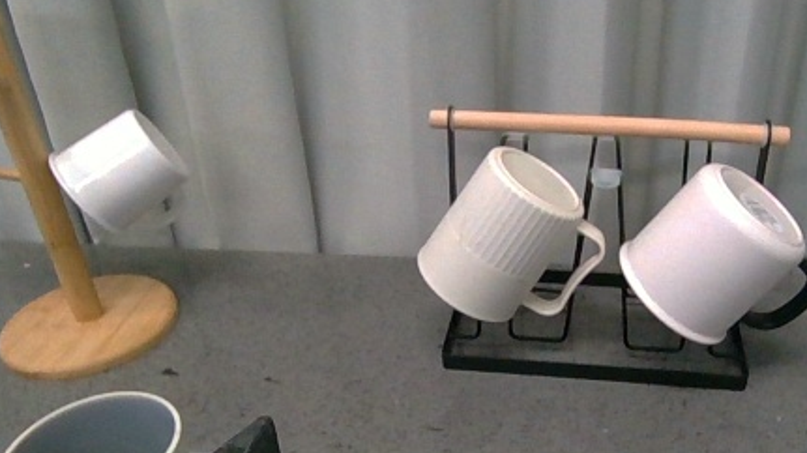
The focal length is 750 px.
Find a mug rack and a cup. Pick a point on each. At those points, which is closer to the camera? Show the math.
Mug rack: pixel (607, 336), depth ≈ 59.3 cm
Cup: pixel (515, 212), depth ≈ 47.3 cm
Compare the depths: 47.3 < 59.3
Closer: cup
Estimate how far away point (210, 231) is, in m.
0.715
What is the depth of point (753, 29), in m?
0.583
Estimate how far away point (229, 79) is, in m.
0.617
